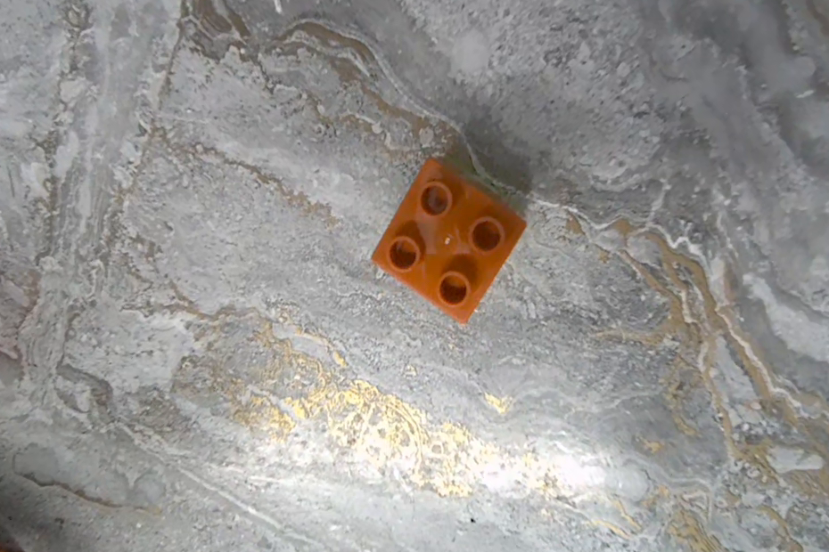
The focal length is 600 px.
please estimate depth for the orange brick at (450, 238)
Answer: 6.4 inches from the camera.
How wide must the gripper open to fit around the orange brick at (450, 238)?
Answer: Maybe 1.2 inches.
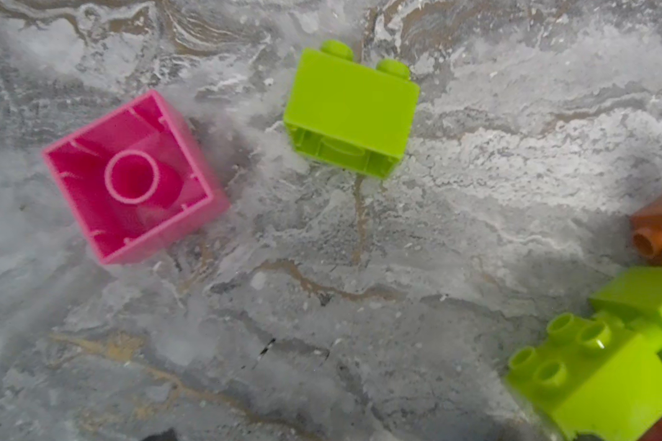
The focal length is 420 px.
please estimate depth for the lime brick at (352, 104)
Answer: 4.2 inches from the camera.
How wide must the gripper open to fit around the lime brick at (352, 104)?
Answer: Maybe 1.2 inches.
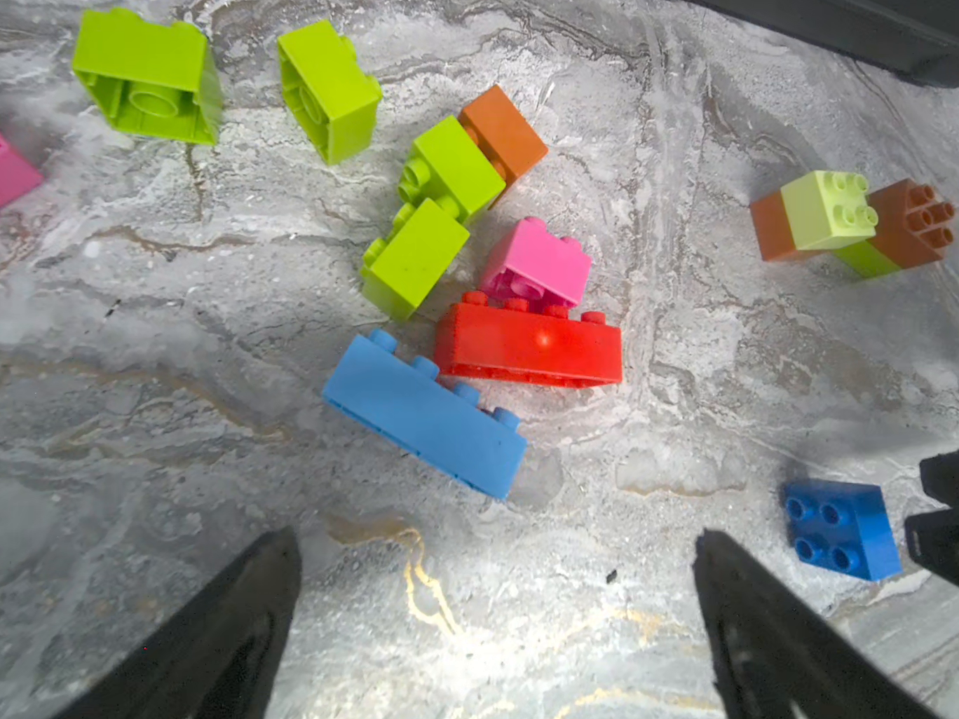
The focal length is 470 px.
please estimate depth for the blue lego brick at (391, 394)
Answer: 5.6 inches from the camera.
